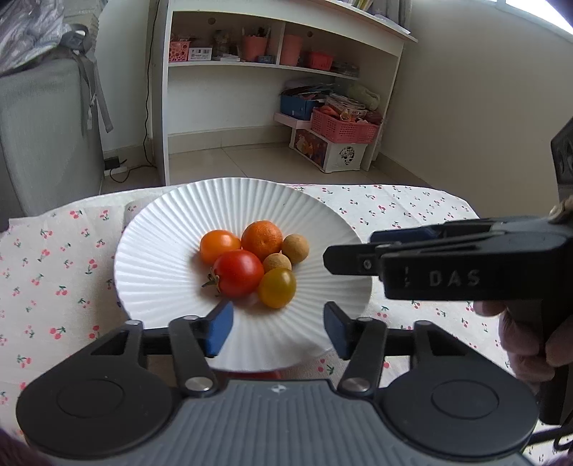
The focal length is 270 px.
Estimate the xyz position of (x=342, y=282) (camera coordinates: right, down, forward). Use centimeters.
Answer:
(5.2, 3.0, 21.3)

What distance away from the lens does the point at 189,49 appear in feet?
2.44

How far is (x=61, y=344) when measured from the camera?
5.97 inches

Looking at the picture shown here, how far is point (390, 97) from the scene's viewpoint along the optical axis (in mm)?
1054

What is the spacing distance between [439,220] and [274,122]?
3.741 feet

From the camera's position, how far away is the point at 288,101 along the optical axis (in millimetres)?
1170

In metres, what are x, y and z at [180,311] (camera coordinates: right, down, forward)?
(-0.070, 0.047, 0.177)

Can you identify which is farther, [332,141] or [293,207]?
[332,141]

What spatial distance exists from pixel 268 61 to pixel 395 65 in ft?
1.85

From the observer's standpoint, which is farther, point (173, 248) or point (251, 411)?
point (173, 248)

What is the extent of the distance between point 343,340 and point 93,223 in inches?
11.48

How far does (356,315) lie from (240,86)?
1.22 meters

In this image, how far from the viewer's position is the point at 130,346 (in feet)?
0.24

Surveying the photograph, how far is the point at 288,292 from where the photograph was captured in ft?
0.65

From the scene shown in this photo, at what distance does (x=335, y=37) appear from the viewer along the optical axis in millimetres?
1039

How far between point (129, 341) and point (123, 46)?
1.12 meters

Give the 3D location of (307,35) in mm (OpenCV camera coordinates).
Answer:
(142, -1015, 994)

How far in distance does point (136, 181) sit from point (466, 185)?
4.380 ft

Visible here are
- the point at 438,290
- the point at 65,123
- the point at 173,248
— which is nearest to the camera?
the point at 438,290

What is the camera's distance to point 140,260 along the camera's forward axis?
19.1 cm

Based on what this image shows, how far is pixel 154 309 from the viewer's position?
0.16 m

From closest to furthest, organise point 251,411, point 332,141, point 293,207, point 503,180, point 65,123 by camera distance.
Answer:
1. point 251,411
2. point 293,207
3. point 65,123
4. point 503,180
5. point 332,141

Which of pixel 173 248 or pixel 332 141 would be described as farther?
pixel 332 141
